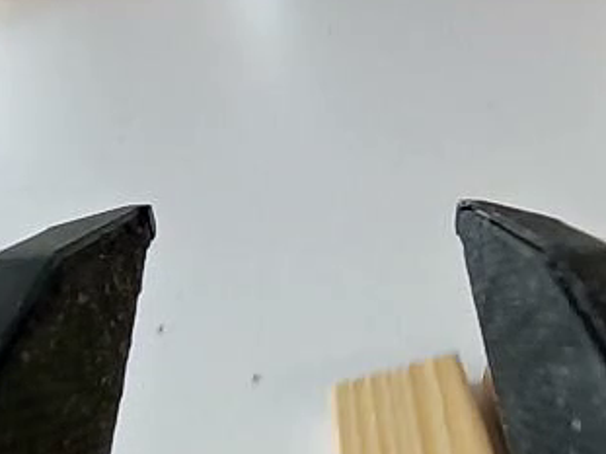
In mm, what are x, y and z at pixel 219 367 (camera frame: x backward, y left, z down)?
(-197, 28, 46)

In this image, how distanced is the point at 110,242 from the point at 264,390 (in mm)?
116

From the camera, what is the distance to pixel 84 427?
0.07 meters

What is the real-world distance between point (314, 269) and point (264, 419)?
0.07 meters

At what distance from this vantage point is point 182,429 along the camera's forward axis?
0.587 feet

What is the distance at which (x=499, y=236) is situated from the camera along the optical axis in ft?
0.28

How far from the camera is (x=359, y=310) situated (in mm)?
212

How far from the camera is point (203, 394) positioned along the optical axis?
18.8 cm

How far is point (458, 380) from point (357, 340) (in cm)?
4.6

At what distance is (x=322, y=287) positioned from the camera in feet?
0.73

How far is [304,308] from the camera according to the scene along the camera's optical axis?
8.44 inches

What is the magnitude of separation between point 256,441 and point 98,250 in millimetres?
112

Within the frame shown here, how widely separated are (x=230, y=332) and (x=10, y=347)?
0.15 meters

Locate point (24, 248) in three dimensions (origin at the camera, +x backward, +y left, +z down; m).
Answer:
(-0.075, 0.036, 0.003)

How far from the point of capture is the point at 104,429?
81 mm

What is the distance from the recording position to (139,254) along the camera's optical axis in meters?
0.10

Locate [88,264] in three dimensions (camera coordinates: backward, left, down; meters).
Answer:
(-0.077, 0.028, 0.005)
